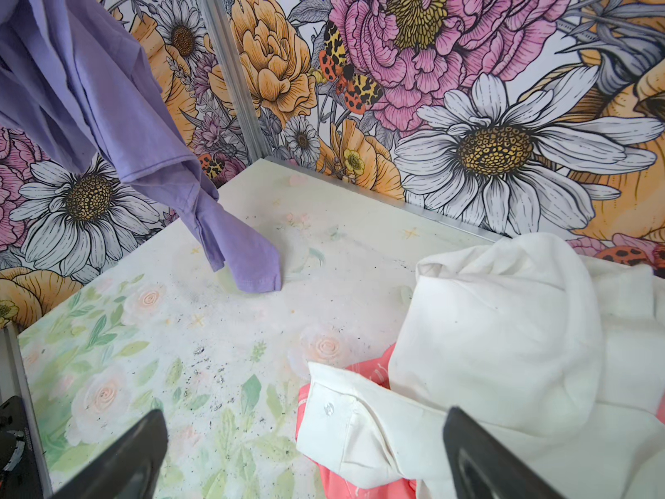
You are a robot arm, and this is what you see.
deeper of the white shirt at [518, 337] and the surface at [87, 434]: The surface at [87, 434].
deeper of the surface at [128, 398] and the surface at [529, 213]: The surface at [529, 213].
deeper of the surface at [512, 303] and the surface at [456, 451]: The surface at [512, 303].
deeper of the surface at [356, 289] and the surface at [145, 448]: The surface at [356, 289].
